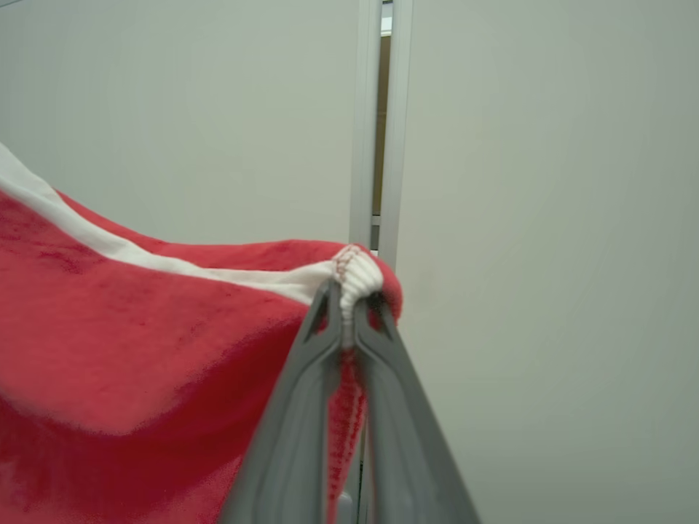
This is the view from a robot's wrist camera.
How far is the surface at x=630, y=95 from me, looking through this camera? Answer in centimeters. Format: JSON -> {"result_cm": 48.9}
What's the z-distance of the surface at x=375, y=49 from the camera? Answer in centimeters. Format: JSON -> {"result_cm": 54.1}
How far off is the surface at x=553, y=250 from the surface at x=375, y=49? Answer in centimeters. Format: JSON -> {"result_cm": 40.2}
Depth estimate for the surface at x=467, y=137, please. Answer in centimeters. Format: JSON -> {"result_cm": 54.6}
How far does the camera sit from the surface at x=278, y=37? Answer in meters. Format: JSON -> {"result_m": 0.572}
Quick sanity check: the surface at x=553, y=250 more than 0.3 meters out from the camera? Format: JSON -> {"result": true}
